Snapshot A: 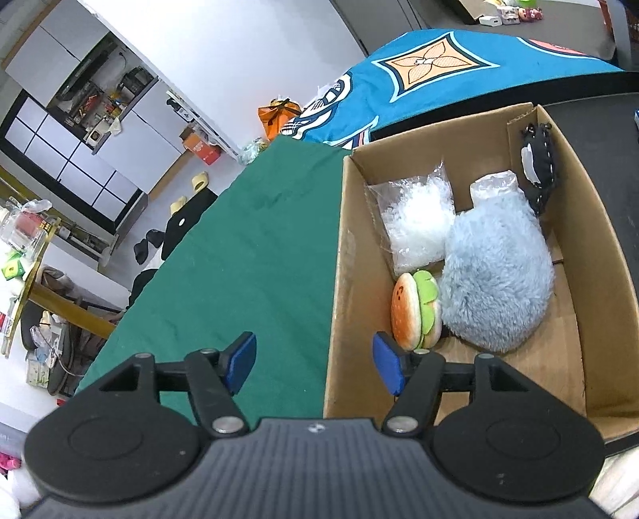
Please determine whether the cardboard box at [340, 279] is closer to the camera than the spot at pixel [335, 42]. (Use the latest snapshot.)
Yes

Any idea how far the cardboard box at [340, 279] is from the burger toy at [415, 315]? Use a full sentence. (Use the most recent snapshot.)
The cardboard box at [340, 279] and the burger toy at [415, 315] sit about 5.4cm from each other.

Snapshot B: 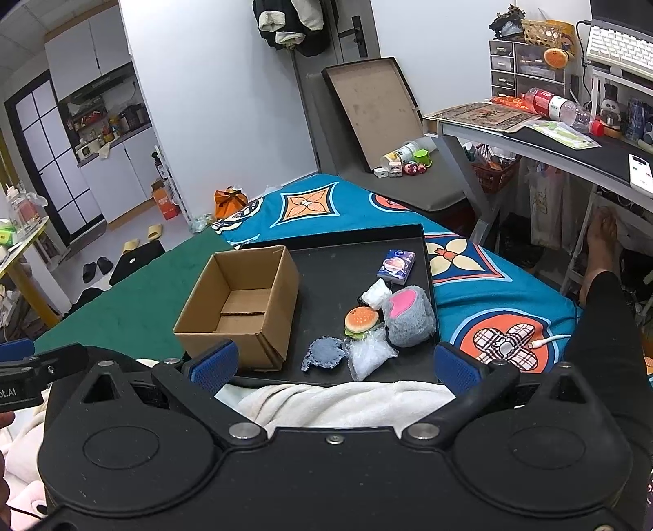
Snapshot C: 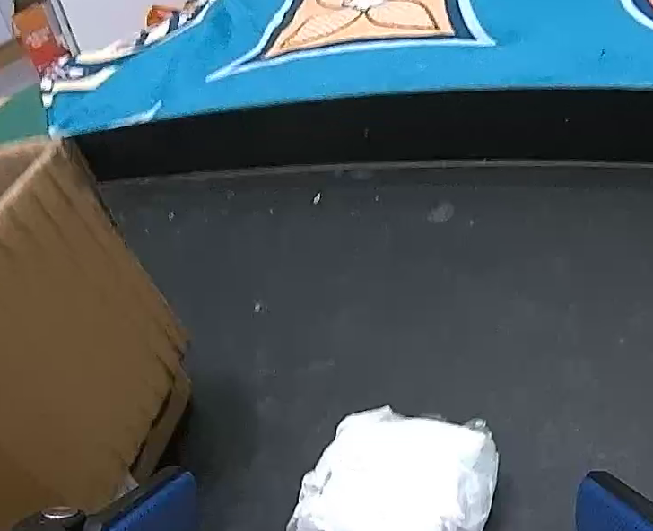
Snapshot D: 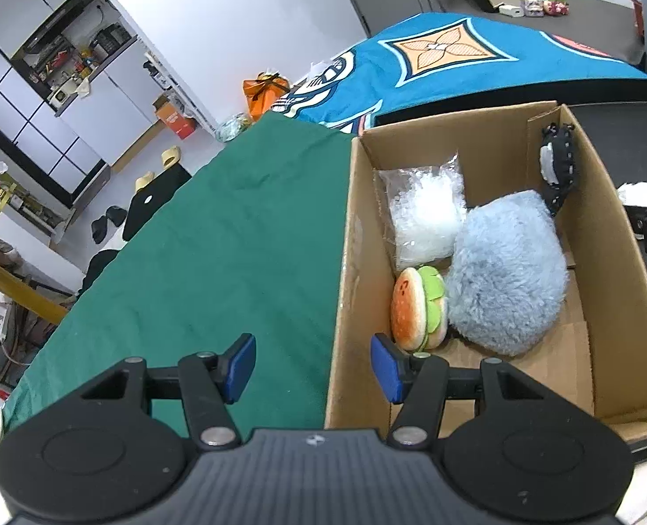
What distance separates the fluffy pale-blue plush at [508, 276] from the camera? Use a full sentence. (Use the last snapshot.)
The fluffy pale-blue plush at [508, 276] appears at a camera distance of 14.1cm.

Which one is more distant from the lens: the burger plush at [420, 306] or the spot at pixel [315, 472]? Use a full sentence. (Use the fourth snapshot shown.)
Between the burger plush at [420, 306] and the spot at pixel [315, 472], the object deeper in the scene is the burger plush at [420, 306].

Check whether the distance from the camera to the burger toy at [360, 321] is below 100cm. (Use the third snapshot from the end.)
Yes

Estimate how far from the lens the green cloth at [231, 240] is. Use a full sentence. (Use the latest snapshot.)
The distance between the lens and the green cloth at [231, 240] is 38.0cm.

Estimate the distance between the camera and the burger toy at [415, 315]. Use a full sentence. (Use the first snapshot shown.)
Seen from the camera, the burger toy at [415, 315] lies at a depth of 17.0cm.

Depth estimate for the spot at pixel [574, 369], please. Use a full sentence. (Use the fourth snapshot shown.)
The distance from the camera to the spot at pixel [574, 369] is 15.2cm.

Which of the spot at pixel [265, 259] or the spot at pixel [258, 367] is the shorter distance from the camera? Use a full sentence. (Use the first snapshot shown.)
Looking at the spot at pixel [265, 259] and the spot at pixel [258, 367], what sits nearer the lens is the spot at pixel [258, 367].

